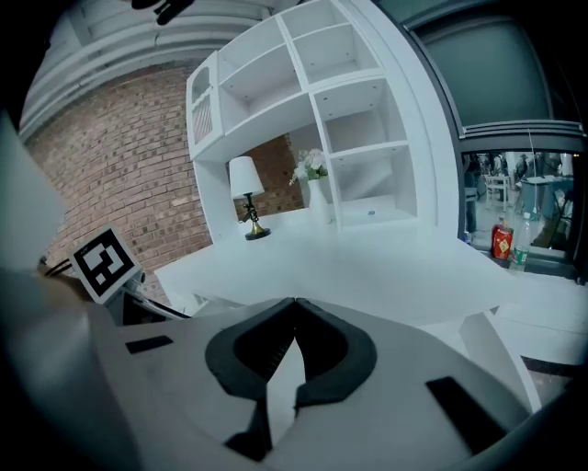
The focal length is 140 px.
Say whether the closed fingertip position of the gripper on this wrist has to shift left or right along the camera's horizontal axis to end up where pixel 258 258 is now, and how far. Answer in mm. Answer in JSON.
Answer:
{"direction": "left", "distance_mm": 99}

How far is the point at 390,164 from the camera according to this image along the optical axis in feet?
1.810

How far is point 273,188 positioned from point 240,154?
43.1 centimetres

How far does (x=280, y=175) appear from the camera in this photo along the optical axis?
1.191 metres

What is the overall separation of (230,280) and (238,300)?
0.316ft

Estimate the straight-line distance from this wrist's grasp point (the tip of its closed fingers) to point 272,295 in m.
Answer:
0.123

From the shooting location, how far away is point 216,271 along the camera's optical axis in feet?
1.176

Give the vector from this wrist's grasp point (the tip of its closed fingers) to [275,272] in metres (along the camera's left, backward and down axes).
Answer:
(0.036, -0.185, 0.036)

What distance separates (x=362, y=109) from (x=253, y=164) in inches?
22.05

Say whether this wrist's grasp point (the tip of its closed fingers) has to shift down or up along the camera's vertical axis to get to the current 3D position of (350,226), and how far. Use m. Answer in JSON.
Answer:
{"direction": "up", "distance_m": 0.070}

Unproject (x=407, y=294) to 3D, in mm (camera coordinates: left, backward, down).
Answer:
(-141, -138, 79)

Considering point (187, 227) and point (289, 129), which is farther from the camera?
point (187, 227)

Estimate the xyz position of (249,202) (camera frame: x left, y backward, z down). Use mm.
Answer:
(221, -650, -139)

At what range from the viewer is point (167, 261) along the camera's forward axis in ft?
2.645

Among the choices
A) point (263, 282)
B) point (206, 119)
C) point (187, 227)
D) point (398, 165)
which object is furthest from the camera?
point (187, 227)

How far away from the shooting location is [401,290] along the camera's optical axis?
0.485 feet

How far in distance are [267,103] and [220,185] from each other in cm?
58.2

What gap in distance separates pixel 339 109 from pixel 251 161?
0.453 metres

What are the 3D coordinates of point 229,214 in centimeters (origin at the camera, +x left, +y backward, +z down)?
(44.1, -88.1, -11.2)

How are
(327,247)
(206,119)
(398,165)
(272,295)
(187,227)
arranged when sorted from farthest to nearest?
1. (187,227)
2. (206,119)
3. (398,165)
4. (327,247)
5. (272,295)

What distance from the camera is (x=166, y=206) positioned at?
2.557 feet

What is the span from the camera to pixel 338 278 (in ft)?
0.716

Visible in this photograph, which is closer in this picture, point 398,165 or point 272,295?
point 272,295

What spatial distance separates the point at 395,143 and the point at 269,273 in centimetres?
50.6

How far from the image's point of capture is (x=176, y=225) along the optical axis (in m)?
0.828

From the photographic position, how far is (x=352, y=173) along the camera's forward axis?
718mm

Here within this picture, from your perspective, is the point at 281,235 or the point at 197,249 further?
the point at 197,249
